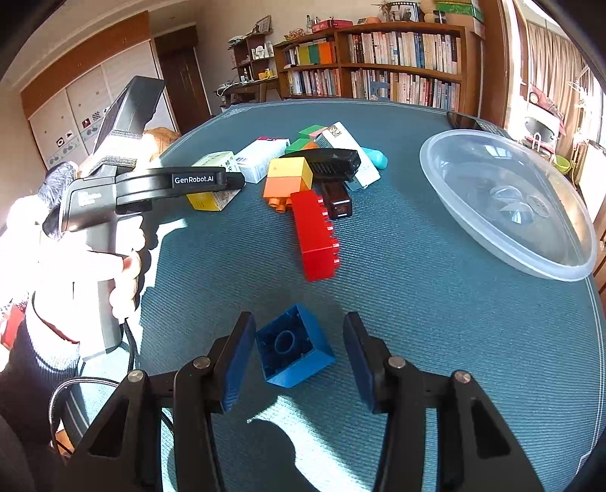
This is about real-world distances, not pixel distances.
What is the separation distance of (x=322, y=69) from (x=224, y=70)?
241.7cm

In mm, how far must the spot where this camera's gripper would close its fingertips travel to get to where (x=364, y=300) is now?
42

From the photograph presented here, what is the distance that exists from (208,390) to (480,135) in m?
0.35

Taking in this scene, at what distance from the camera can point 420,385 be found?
0.06 m

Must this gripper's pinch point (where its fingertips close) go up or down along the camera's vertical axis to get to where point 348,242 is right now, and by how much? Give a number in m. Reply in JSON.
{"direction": "up", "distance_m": 0.049}

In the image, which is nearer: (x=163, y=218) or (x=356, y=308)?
(x=356, y=308)

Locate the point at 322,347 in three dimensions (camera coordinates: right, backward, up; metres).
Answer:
(0.012, -0.107, -0.043)

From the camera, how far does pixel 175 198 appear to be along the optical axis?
0.27m

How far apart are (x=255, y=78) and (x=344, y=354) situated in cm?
274.3

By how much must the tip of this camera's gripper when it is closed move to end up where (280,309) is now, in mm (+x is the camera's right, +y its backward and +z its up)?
(-12, -17, 4)

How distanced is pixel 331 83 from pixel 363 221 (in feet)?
5.34

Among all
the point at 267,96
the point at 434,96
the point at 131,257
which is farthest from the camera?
the point at 267,96

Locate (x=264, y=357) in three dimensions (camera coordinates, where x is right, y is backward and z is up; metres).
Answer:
(-0.017, -0.110, -0.050)

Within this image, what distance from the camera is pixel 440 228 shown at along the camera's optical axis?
6.49 inches

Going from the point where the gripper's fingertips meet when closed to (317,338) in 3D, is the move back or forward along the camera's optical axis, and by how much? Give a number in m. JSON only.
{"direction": "back", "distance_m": 0.019}

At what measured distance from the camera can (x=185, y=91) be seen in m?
3.21

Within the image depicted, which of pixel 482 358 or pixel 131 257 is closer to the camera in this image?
pixel 482 358

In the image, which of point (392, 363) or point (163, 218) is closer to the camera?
point (392, 363)

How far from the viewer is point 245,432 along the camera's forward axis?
0.328 ft

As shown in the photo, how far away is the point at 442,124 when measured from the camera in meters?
0.33

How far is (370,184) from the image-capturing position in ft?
0.71

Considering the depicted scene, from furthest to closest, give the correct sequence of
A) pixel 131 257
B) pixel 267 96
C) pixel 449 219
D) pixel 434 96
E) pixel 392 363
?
pixel 267 96
pixel 434 96
pixel 449 219
pixel 131 257
pixel 392 363

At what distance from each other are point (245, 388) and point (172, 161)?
41.7cm

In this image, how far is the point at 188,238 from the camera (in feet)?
0.68

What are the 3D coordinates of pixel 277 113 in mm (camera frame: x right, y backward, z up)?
(-47, -453, 328)

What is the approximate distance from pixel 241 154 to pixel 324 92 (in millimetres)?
1597

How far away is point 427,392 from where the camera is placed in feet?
0.21
